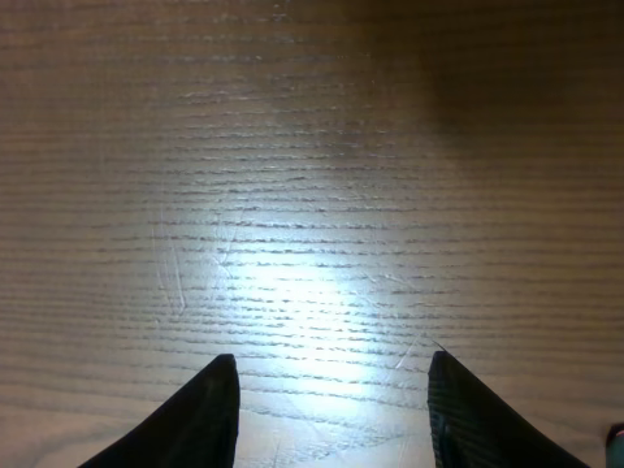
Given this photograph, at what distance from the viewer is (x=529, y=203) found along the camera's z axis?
142 millimetres

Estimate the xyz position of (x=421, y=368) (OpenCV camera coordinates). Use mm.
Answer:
(45, 55, 171)

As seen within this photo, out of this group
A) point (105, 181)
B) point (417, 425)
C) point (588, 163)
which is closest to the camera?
point (588, 163)

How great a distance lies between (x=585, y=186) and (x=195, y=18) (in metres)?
0.139

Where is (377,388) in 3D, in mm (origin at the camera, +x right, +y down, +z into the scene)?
(28, 65, 177)

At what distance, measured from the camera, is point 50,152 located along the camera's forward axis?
0.154m

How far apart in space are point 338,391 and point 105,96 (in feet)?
0.472

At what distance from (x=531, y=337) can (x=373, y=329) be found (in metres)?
0.062

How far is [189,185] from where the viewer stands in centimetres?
15.3

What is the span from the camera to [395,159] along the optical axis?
14.2 cm

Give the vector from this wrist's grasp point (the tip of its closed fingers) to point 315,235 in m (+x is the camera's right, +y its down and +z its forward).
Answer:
(-0.003, -0.034, 0.060)

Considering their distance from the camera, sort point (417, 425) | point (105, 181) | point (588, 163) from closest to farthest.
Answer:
point (588, 163) → point (105, 181) → point (417, 425)

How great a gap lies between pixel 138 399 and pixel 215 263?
81 mm

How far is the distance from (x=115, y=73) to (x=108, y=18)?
0.054ft

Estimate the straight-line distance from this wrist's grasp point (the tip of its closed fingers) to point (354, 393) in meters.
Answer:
0.091

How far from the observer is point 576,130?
0.434ft

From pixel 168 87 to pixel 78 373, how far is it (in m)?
0.133

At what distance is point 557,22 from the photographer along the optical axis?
0.122 metres

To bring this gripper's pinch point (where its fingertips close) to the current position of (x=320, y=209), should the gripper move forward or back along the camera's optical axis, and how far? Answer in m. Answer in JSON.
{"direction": "forward", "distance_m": 0.057}

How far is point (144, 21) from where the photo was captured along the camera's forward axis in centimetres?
13.5

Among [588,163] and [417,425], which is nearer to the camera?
[588,163]

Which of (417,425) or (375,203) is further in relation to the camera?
(417,425)

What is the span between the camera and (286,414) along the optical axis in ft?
0.613

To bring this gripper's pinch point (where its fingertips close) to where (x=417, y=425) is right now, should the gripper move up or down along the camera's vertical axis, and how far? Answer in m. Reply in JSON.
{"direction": "down", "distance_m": 0.049}

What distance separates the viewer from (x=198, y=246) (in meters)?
0.162

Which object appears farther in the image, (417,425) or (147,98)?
(417,425)

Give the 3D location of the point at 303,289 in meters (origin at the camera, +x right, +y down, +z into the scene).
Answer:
(-0.003, 0.021, 0.163)
